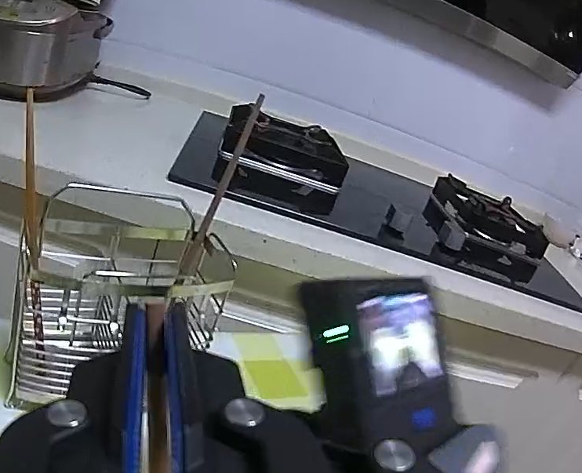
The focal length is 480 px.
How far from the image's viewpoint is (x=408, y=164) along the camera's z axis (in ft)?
3.794

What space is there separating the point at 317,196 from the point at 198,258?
1.272ft

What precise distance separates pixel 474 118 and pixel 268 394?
944mm

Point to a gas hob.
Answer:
(378, 202)

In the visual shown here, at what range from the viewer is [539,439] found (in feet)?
2.695

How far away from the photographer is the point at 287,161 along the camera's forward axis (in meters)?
0.778

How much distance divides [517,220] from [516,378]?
32.8 centimetres

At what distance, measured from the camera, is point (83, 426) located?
7.1 cm

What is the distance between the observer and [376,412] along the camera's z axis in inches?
7.29

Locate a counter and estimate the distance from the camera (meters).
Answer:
(158,140), 0.744 meters

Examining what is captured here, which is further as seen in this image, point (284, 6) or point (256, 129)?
point (284, 6)

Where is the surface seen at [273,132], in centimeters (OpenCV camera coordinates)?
(-2.7, -17.4, 80.3)

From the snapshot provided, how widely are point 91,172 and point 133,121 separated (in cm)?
26.8

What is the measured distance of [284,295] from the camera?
63.9 cm

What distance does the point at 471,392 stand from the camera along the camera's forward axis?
0.737m

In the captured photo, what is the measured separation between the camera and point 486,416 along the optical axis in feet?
2.522

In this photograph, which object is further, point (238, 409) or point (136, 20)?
point (136, 20)

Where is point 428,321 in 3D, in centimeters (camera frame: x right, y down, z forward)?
(7.5, 4.4, 24.8)

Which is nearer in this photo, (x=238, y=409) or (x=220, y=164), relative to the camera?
(x=238, y=409)

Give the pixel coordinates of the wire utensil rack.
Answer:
(80, 304)
